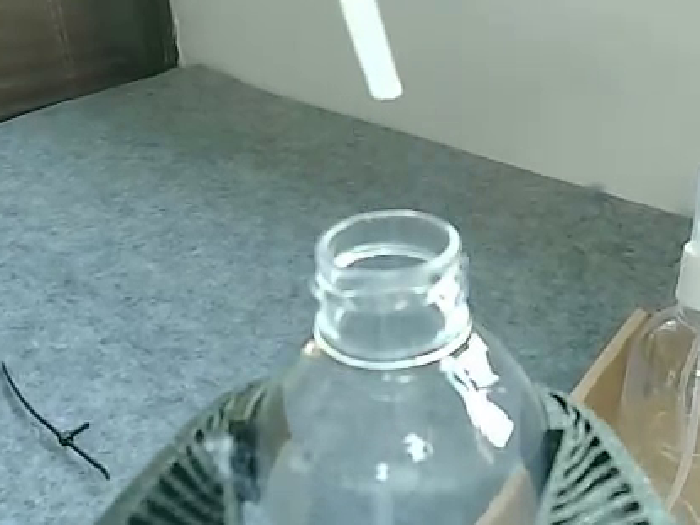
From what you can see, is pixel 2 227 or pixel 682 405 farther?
pixel 2 227

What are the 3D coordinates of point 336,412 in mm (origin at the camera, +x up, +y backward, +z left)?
(-21, -110, 2)

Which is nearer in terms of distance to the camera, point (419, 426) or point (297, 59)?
point (419, 426)

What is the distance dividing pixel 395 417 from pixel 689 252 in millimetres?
152

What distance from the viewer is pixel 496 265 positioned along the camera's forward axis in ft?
1.448

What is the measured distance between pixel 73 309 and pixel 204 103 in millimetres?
303

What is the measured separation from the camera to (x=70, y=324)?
1.390 ft

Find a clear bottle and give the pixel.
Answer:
[393, 444]

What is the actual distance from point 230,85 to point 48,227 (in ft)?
0.866

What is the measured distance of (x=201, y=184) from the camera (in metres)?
0.555

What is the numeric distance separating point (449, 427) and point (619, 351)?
8.91 inches

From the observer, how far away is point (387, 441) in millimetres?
108

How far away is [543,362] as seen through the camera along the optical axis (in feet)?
1.207

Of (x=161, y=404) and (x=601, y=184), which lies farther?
(x=601, y=184)

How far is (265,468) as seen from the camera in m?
0.114

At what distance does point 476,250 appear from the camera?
457mm

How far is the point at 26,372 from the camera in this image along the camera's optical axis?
0.392 meters

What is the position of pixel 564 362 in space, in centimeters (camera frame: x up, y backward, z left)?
(-4.9, -36.7, -10.5)

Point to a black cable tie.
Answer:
(61,436)
